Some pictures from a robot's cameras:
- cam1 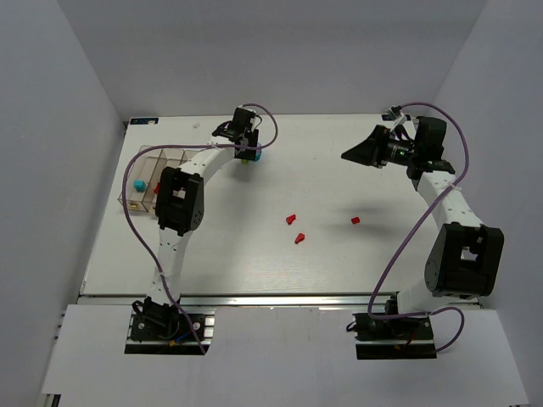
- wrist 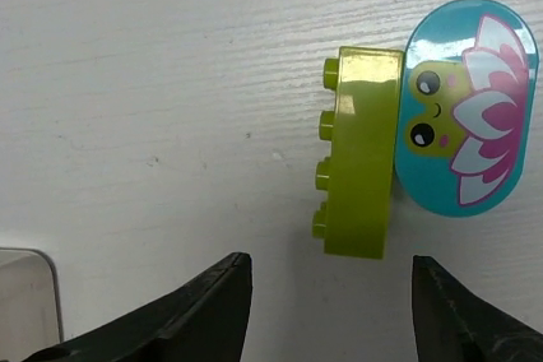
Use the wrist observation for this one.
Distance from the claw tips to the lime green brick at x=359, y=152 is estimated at 0.04 metres.
